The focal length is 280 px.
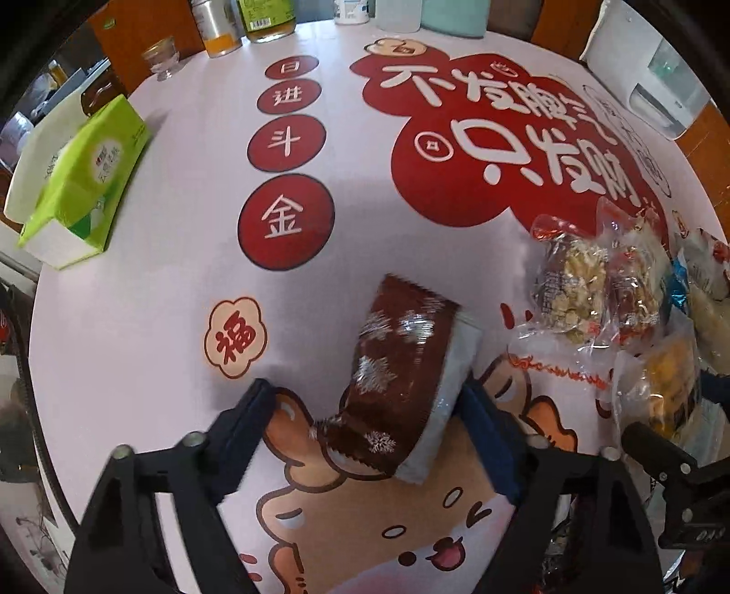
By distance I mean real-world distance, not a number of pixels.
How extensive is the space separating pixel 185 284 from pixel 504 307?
16.7 centimetres

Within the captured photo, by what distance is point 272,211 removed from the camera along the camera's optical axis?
0.142 m

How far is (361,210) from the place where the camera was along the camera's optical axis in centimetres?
14.1

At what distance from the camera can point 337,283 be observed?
13.0 centimetres

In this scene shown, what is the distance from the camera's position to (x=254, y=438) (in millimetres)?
89

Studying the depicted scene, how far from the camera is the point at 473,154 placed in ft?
0.503

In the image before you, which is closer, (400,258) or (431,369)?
(431,369)

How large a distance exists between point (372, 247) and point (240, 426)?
0.322ft

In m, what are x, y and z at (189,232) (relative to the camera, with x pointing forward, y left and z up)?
(0.140, 0.104, 0.046)

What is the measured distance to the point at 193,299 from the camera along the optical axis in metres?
0.129

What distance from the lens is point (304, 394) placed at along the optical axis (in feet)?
0.383

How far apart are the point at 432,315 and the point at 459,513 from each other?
9.5 cm

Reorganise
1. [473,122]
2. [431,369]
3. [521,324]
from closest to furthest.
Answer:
[431,369] < [521,324] < [473,122]

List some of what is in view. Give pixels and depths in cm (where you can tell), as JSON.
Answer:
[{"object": "brown snack packet", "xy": [402, 379], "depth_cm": 10.1}, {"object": "green tissue box", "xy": [86, 182]}, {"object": "printed tablecloth", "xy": [173, 311], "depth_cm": 12.7}]

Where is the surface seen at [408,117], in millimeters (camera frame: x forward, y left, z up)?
(163, -32, 136)

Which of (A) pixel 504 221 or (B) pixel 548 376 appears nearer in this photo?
(B) pixel 548 376

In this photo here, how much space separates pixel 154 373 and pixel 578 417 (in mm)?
230

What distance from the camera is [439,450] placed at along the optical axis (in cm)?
10.9
